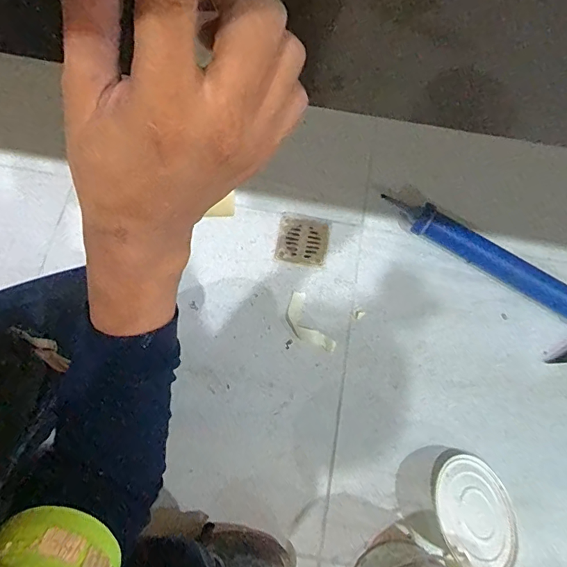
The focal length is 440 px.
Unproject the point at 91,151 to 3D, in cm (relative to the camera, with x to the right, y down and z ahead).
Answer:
(-8.2, -5.6, 18.6)

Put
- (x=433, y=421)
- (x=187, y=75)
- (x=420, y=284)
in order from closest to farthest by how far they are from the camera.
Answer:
(x=187, y=75), (x=433, y=421), (x=420, y=284)

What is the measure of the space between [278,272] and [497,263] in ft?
1.39

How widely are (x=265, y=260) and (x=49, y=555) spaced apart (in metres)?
0.65

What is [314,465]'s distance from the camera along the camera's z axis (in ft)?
2.45

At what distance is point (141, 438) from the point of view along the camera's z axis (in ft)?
1.16

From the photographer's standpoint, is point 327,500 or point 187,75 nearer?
point 187,75

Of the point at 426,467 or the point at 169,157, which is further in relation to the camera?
the point at 426,467

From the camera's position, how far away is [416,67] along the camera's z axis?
245 mm

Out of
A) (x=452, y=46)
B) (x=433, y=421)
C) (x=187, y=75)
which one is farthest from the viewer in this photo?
(x=433, y=421)

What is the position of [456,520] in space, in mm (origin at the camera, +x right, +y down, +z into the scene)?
(253, 348, 643)

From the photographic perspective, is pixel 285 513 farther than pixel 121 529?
Yes

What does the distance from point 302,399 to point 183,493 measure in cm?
24.8

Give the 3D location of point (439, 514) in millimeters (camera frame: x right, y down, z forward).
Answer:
(239, 354, 672)

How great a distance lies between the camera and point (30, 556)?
26.7cm

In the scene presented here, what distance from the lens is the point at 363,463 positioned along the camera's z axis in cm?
73.7

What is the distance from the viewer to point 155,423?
1.183 ft

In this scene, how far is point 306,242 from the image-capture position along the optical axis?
2.888 feet

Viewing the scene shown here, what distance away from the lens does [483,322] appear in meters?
0.83

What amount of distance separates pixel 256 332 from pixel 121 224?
618 millimetres

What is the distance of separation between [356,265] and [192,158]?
0.71 m

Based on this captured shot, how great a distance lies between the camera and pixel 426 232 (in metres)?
0.88

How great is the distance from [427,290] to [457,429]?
0.852 feet
